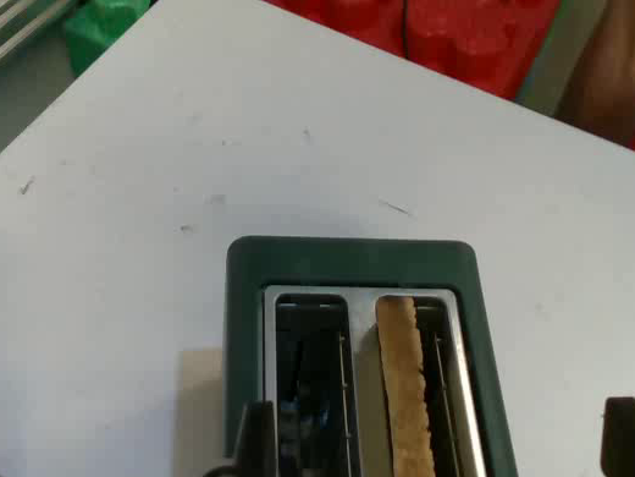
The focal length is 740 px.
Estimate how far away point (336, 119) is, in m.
0.644
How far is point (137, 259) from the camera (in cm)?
54.8
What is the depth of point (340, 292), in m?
0.354
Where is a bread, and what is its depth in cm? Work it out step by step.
Position in the image: (413, 472)
Opposite edges: (389, 421), (428, 417)
Apparent span = sqrt((428 - 389)^2 + (421 - 417)^2) = 39 px
Physical span: about 1.4 cm
Distance from the camera = focal length * physical span / apparent span = 740 * 1.4 / 39 = 26.6 cm
